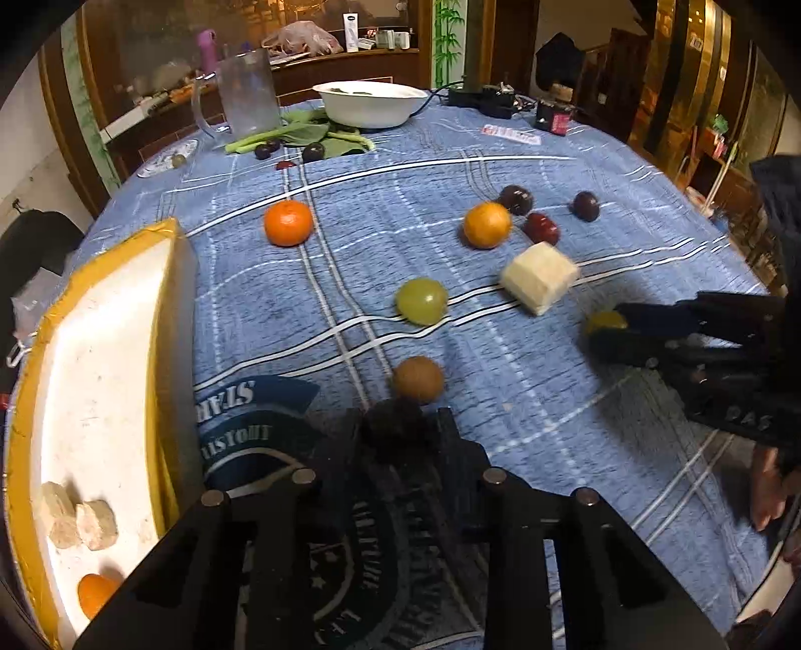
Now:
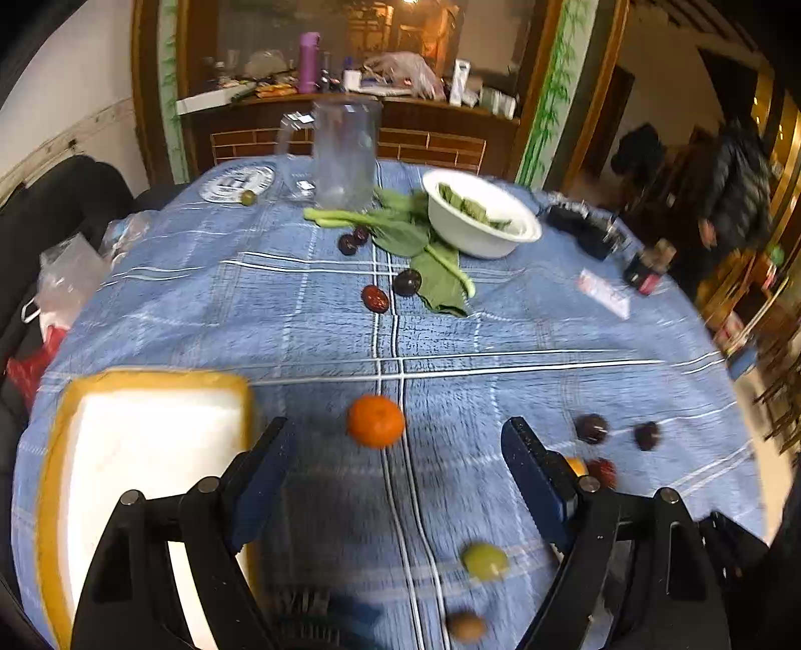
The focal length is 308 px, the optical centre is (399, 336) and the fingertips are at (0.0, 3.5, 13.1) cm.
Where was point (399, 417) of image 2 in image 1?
[310, 218]
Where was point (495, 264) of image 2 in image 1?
[395, 131]
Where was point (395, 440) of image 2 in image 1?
[310, 236]
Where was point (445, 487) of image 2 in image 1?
[363, 255]
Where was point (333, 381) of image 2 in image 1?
[251, 209]
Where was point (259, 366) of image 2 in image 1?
[192, 225]
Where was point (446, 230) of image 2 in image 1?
[341, 114]
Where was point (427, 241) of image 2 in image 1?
[328, 129]
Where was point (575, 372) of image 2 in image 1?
[480, 165]
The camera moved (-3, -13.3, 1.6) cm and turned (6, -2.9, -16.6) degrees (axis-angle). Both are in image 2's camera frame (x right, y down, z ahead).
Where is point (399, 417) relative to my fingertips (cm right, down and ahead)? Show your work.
Same point in image 1: (310, 218)
Lens distortion: too large to triangulate
Depth ≈ 19.0 cm
Right of the camera = (x - centre x) × depth / focal length = (399 - 399) × 19.0 / 308 = 0.0 cm
Down from the camera = (y - centre y) × depth / focal length = (417 - 336) × 19.0 / 308 = 5.0 cm
Offset = (right, down, depth) - fingertips = (0.0, 5.0, 19.0) - (0.0, 3.5, 13.1) = (0.0, 1.5, 5.9) cm
If I closed now, would that point be between the fingertips? no
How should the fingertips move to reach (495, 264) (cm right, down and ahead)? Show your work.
Same point in image 1: (395, 131)
Lens distortion: too large to triangulate
Depth ≈ 33.9 cm
Right of the camera ≈ 11.2 cm
Down from the camera ≈ -8.4 cm
Offset = (right, down, depth) - fingertips = (11.2, -8.4, 33.9) - (0.0, 3.5, 13.1) = (11.2, -11.9, 20.8) cm
If I closed now, would that point be between the fingertips? no
